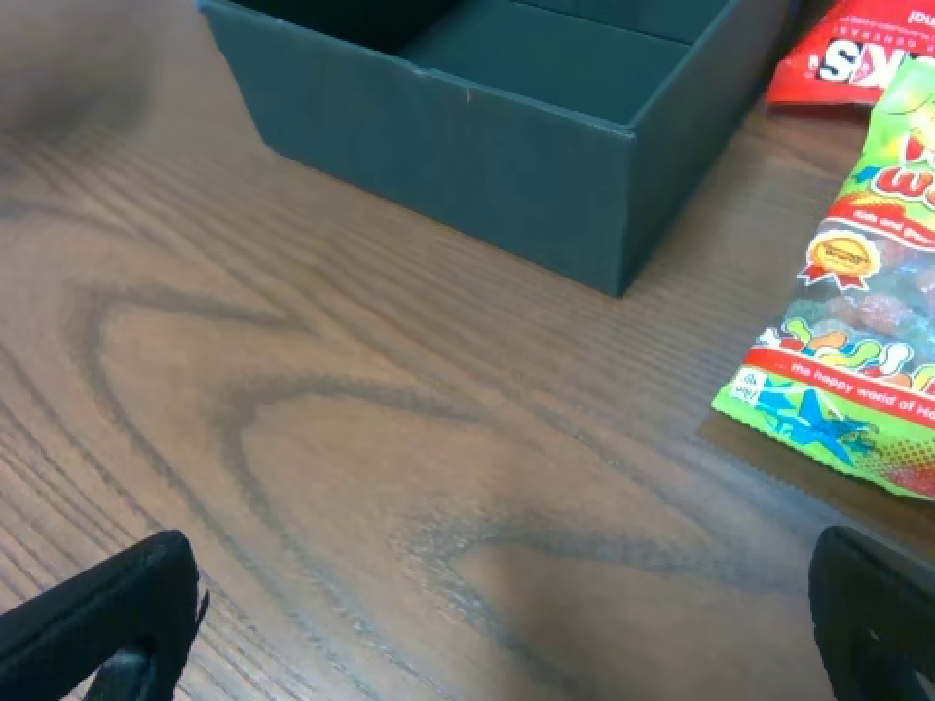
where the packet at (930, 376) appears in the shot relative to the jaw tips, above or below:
above
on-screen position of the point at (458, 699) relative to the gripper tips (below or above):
below
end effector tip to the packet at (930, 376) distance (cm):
17.5
